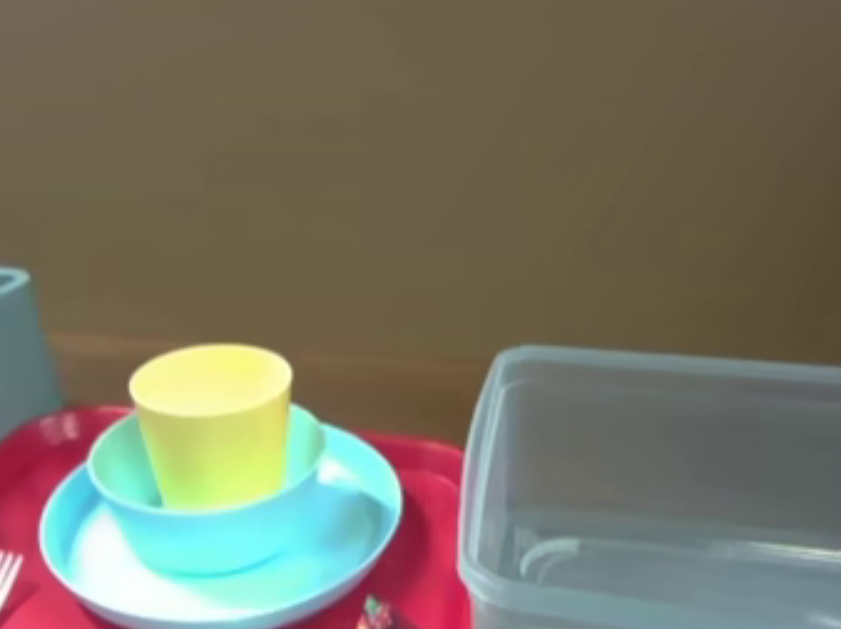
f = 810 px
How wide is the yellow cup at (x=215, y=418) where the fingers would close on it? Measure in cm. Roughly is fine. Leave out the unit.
7
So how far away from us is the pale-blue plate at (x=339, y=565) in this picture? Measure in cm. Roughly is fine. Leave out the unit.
39
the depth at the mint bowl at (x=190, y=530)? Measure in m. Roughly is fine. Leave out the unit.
0.37
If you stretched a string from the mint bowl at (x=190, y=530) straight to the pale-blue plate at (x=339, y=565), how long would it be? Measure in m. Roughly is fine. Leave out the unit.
0.07
